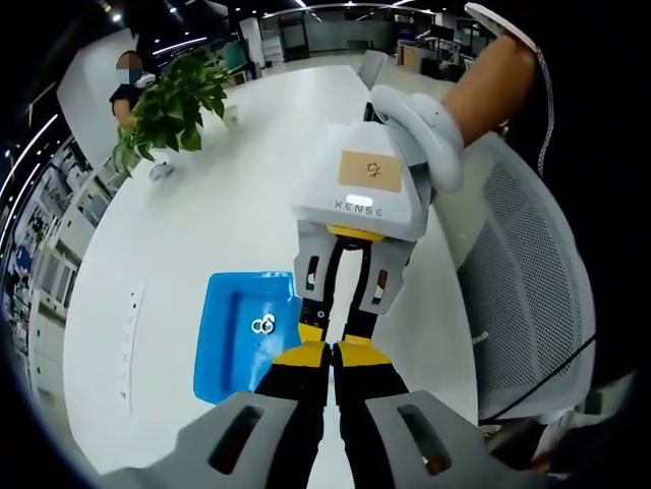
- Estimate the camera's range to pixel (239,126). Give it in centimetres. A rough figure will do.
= 64
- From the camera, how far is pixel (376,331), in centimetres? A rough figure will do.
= 25
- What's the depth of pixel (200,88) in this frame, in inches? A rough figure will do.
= 14
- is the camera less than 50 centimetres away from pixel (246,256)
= yes
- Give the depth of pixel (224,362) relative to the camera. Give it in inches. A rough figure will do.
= 9
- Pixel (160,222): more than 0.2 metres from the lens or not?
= yes
